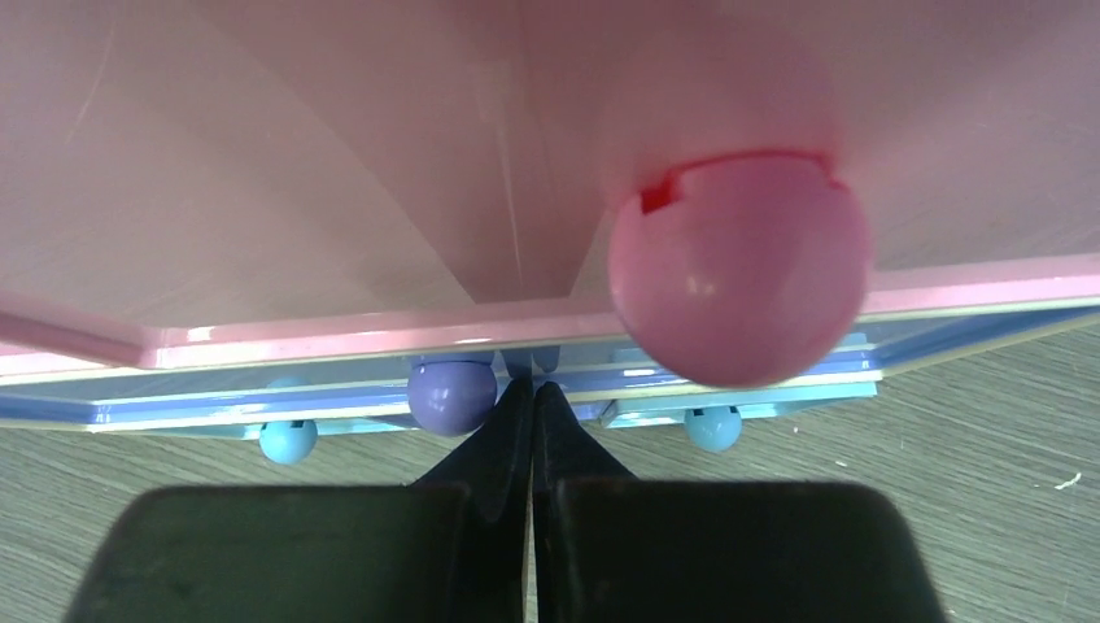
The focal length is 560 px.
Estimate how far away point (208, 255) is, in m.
0.068
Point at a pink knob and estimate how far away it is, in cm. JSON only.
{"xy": [738, 260], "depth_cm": 5.2}
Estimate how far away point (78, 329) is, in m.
0.082
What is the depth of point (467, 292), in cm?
8.1
